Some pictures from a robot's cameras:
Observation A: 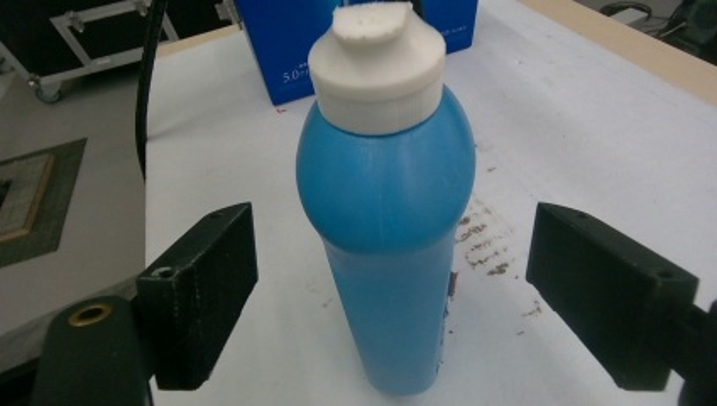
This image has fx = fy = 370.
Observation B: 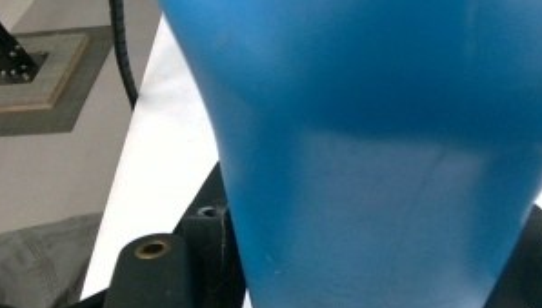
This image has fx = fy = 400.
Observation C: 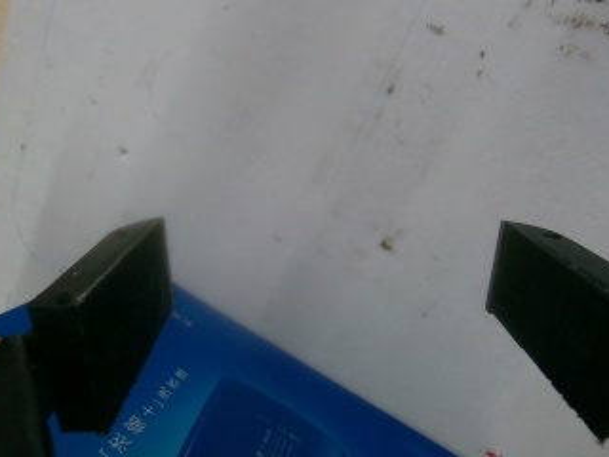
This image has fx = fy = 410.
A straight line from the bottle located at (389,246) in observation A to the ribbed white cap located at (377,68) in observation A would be 42 millimeters long.
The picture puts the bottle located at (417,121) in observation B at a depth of 38 millimeters.
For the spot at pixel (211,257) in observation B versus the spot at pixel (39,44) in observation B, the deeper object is the spot at pixel (39,44) in observation B.
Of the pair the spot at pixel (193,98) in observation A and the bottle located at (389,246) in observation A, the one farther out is the spot at pixel (193,98) in observation A.
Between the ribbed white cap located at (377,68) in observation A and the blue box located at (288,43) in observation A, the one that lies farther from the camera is the blue box.
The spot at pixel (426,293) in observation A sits 120 millimeters from the camera.
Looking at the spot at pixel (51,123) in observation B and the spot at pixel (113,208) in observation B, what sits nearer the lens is the spot at pixel (113,208) in observation B.
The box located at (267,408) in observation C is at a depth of 188 millimeters.
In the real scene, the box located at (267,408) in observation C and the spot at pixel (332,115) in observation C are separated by 142 millimeters, point to point.
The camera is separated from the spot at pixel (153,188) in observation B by 326 millimeters.
